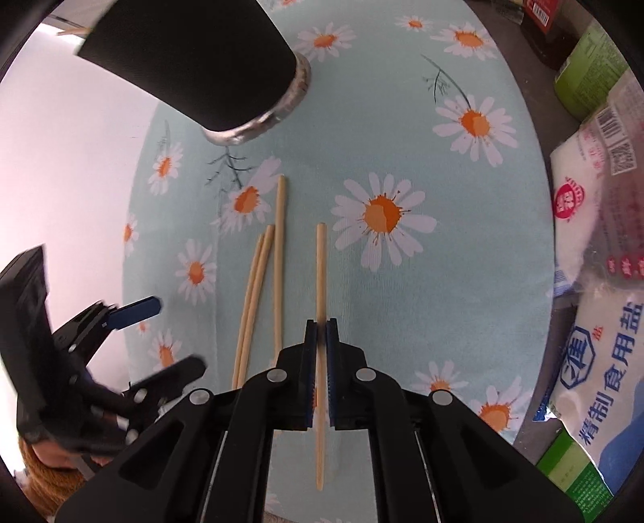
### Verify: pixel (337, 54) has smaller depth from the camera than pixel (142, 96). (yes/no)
Yes

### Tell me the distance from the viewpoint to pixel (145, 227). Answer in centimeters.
22 centimetres

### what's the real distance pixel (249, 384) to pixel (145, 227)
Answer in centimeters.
24 centimetres

